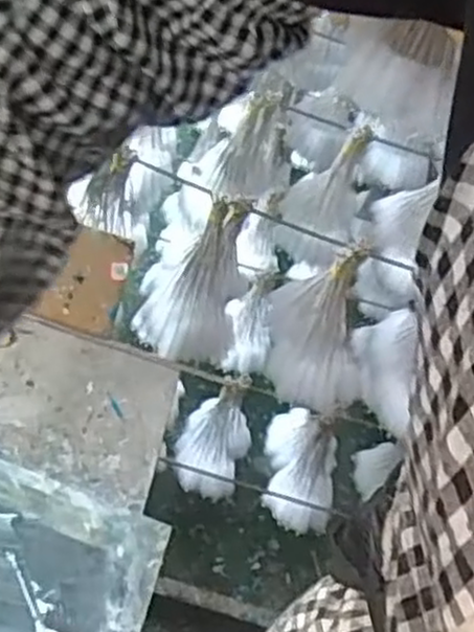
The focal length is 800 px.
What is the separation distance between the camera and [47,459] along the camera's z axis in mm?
658

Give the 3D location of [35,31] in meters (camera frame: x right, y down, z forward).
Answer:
(-0.089, -0.126, 0.337)

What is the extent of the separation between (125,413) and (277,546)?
82.7 cm

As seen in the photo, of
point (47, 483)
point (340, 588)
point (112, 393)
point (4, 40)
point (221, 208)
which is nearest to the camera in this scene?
point (4, 40)

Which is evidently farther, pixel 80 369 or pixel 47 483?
pixel 80 369

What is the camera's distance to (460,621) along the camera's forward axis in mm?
249

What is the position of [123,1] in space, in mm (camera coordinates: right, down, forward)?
(-47, -131, 318)

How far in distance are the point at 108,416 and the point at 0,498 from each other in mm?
122

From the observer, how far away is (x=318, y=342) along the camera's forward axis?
38.86 inches

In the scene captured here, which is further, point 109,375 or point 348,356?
point 348,356

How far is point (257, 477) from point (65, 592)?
3.167 feet

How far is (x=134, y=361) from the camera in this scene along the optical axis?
75.1 cm

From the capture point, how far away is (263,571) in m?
1.412

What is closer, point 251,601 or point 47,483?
point 47,483

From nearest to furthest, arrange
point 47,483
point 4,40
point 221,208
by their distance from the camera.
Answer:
point 4,40, point 47,483, point 221,208

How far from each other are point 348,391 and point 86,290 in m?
0.402

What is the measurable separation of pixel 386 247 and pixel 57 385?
63.2 cm

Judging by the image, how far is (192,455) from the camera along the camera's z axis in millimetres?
1295

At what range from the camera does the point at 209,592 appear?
129.0cm

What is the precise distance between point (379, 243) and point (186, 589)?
0.606 m

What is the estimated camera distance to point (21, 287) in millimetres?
419

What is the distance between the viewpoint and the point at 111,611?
594 millimetres

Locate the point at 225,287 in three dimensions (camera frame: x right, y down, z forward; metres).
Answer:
(-0.016, -0.038, 1.030)
